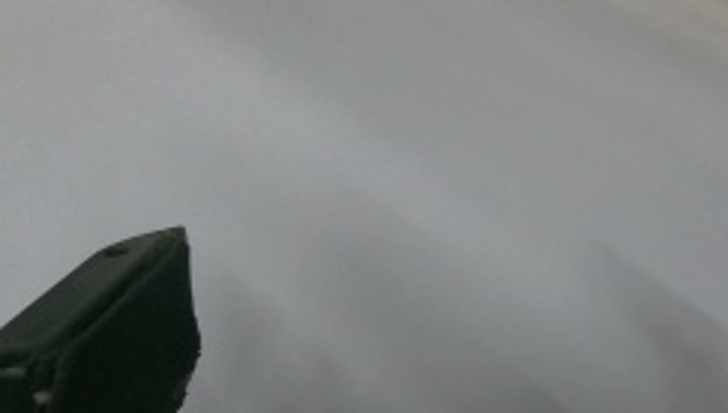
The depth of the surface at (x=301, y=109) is 6 inches.
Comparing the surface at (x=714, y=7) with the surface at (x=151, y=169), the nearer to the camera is the surface at (x=151, y=169).
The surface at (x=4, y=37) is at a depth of 7 inches.
